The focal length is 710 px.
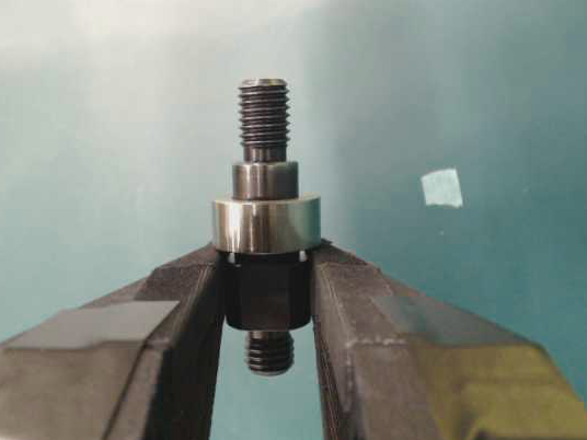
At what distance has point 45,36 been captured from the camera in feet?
0.911

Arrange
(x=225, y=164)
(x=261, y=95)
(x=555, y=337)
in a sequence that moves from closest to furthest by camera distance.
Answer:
(x=261, y=95), (x=555, y=337), (x=225, y=164)

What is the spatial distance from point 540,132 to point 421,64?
47mm

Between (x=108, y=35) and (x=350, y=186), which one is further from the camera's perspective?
(x=108, y=35)

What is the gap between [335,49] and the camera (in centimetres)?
25.7

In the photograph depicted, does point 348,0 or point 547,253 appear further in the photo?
point 348,0

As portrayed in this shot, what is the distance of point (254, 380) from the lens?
21.9 centimetres

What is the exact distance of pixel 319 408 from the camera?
0.214 m

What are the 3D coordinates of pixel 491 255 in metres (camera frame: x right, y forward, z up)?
(0.062, 0.224, -0.011)

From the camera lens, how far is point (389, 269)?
0.227 metres

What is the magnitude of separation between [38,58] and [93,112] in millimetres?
35

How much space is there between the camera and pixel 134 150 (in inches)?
10.01

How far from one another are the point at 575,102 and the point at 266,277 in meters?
0.143

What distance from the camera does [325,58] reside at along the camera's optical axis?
256 millimetres

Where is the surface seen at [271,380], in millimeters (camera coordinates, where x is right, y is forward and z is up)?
(-7, 219, -50)

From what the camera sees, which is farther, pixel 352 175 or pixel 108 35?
pixel 108 35

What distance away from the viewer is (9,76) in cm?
27.3

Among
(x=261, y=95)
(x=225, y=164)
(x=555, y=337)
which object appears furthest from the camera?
(x=225, y=164)

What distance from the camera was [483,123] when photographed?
0.239 m

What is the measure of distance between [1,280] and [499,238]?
167 mm

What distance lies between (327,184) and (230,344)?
0.062 metres

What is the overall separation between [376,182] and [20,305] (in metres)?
0.127

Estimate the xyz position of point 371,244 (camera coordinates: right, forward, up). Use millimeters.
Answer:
(25, 230, -8)
